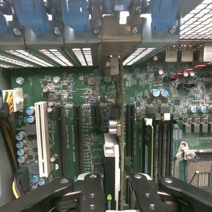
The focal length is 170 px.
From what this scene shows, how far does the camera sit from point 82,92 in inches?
8.00

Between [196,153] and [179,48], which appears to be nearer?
[179,48]

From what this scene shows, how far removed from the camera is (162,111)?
206mm

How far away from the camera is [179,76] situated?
0.670ft

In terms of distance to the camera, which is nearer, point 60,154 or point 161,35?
point 161,35

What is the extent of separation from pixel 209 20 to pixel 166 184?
0.368 ft

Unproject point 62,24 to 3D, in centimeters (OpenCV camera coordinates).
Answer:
(-2.2, -4.2, 9.0)

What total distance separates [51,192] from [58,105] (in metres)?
0.127

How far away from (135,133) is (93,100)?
6.4cm

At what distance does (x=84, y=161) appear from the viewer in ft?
0.695

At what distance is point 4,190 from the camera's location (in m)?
0.189

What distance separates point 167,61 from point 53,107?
0.451 feet

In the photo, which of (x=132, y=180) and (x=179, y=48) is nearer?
(x=132, y=180)

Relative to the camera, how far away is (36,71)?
0.651ft

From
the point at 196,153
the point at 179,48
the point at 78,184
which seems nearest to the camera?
the point at 78,184

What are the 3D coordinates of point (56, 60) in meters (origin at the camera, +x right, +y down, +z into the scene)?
(-0.043, -0.039, 0.148)

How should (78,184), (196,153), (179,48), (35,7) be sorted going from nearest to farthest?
(35,7), (78,184), (179,48), (196,153)

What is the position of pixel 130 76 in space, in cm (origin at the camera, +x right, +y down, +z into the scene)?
(2.8, -3.4, 20.4)

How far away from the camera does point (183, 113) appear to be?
0.695ft

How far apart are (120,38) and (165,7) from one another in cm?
2.6

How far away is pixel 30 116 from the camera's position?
19.6 centimetres

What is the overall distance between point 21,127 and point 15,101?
3.9 cm

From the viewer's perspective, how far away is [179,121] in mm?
213
